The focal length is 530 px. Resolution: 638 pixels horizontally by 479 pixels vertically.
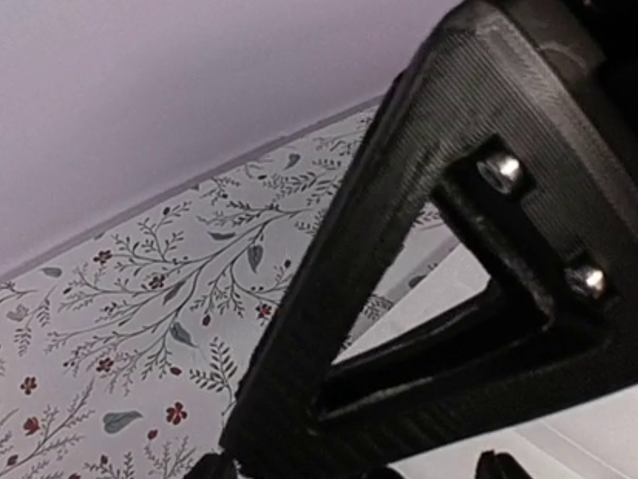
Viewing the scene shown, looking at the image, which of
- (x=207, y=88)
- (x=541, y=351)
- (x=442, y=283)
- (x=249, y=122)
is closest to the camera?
(x=541, y=351)

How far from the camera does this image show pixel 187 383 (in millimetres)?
377

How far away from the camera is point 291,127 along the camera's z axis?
60.3 cm

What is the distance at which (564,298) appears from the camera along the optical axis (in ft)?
0.258

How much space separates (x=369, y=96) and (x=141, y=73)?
0.290m

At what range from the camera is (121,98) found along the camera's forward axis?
0.474m

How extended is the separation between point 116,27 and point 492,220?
45.2 cm

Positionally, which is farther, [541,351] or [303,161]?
[303,161]

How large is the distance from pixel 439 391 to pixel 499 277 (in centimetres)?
2.2

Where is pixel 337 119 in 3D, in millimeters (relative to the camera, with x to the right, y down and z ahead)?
(21, -138, 596)

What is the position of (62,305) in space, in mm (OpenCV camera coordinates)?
(-236, 62, 444)

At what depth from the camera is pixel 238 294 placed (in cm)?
43.2

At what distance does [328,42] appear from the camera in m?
0.563

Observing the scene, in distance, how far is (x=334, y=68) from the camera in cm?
59.0

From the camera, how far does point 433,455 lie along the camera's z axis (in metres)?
0.313

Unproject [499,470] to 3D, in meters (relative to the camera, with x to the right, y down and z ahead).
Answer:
(0.031, 0.040, 0.082)

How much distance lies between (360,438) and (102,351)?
0.375 m

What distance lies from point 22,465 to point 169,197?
0.301 meters

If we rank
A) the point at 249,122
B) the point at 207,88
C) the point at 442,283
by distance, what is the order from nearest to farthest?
the point at 442,283, the point at 207,88, the point at 249,122

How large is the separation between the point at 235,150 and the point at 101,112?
0.534ft

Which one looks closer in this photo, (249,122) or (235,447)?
(235,447)

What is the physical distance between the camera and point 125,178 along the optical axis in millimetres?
526

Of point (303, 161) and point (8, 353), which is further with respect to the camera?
point (303, 161)
